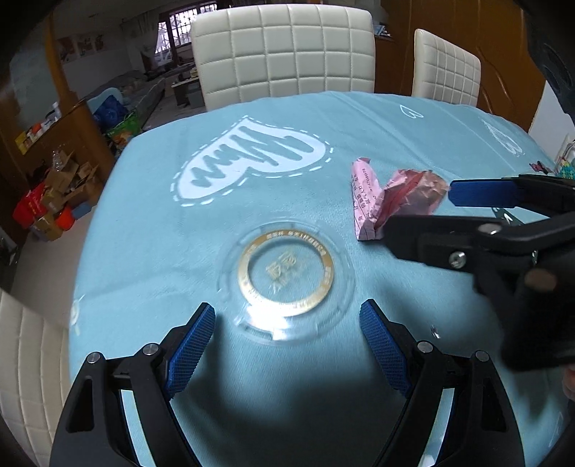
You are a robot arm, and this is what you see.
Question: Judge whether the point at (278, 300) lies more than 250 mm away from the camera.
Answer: no

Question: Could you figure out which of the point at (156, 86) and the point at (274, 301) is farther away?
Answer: The farther one is the point at (156, 86).

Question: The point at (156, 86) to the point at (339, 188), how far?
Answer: My estimate is 4136 mm.

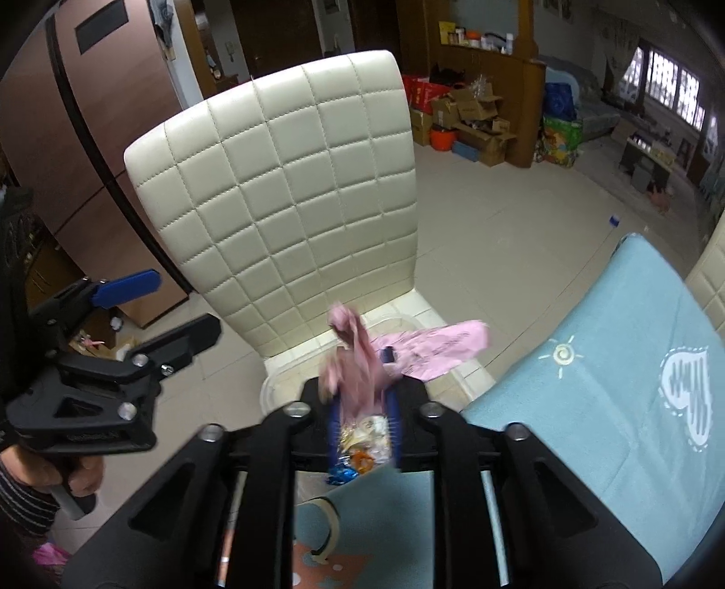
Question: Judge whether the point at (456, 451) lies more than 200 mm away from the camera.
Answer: no

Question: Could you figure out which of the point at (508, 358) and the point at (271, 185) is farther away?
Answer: The farther one is the point at (508, 358).

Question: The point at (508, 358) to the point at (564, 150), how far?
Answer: My estimate is 1877 mm.

